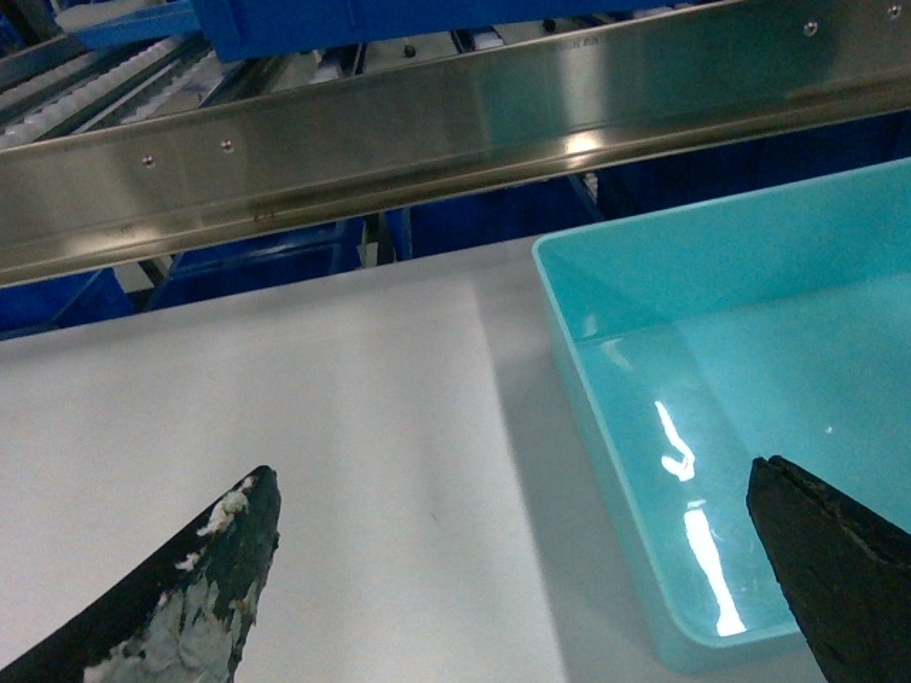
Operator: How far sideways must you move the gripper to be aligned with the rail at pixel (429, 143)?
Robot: left: 3.5 cm
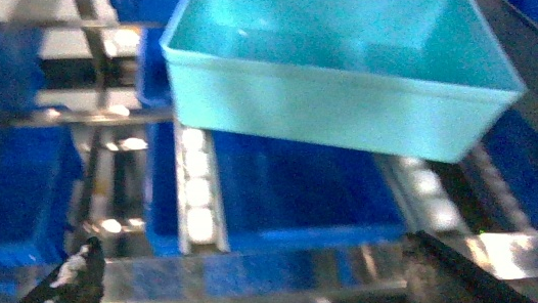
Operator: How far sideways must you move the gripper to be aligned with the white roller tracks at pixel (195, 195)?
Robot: left: 3.0 cm
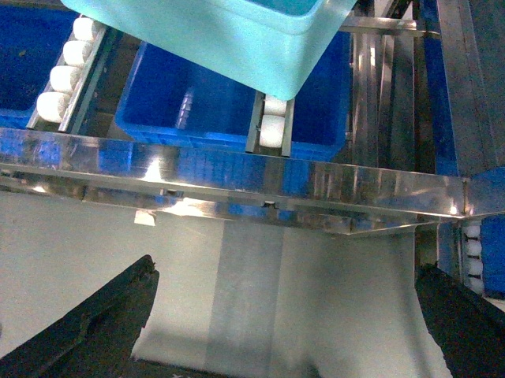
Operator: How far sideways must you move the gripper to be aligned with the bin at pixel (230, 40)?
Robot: left: 3.5 cm
